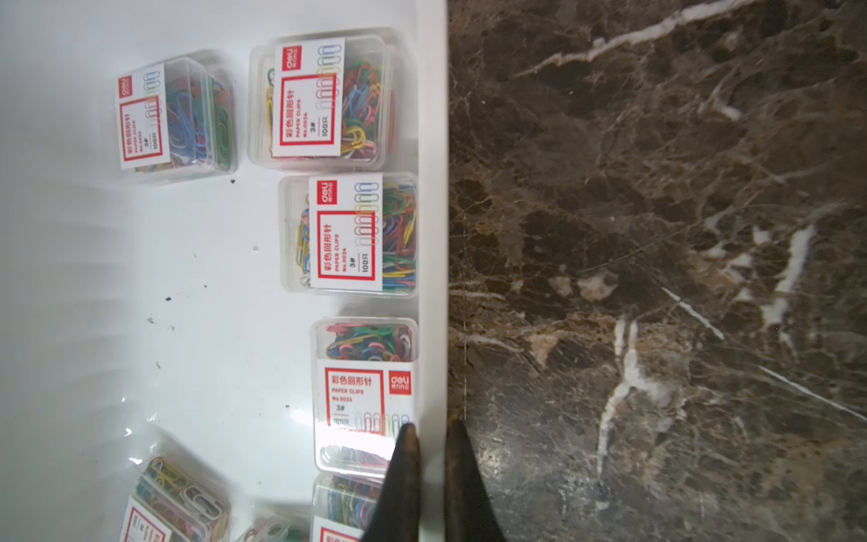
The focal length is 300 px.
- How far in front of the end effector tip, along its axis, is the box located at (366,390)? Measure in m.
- Still 0.035 m.
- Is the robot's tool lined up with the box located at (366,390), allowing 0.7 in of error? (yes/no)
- no
